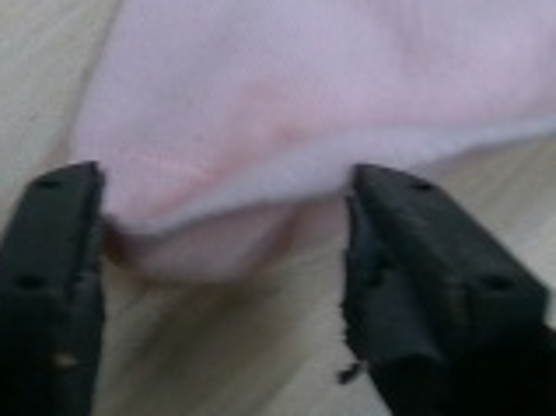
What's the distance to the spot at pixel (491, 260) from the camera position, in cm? around 7.9 cm
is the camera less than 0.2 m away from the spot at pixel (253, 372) yes
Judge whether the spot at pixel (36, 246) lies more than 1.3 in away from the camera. yes
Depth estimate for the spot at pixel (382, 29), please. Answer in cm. around 13.8 cm
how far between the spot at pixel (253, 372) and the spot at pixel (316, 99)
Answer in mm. around 43 mm
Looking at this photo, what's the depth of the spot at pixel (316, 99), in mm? around 117 mm
